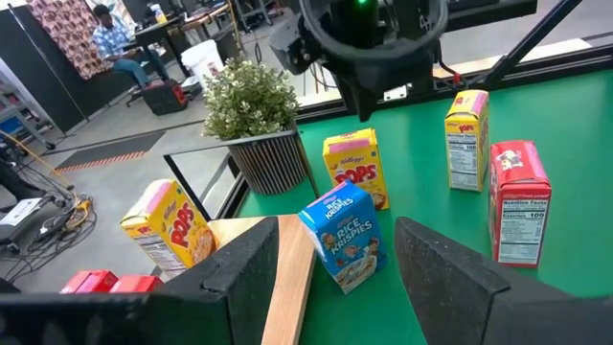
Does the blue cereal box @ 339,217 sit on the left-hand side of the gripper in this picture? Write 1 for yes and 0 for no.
0

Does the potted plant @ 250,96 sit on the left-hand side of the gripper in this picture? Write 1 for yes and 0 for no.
1

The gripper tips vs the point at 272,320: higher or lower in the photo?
In the photo, the gripper tips appear higher than the point at 272,320.

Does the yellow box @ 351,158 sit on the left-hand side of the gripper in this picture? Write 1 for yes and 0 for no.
0

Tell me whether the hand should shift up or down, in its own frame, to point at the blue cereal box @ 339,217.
You'd move down.

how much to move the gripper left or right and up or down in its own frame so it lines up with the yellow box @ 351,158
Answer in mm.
Move the gripper 46 mm right and 66 mm down.

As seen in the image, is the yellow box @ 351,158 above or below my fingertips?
In the image, the yellow box @ 351,158 is above the fingertips.

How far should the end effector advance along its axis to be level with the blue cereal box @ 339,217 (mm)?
191 mm from the fingertips.

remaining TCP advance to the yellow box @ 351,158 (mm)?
304 mm forward.

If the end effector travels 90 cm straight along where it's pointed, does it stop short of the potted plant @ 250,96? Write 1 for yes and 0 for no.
0

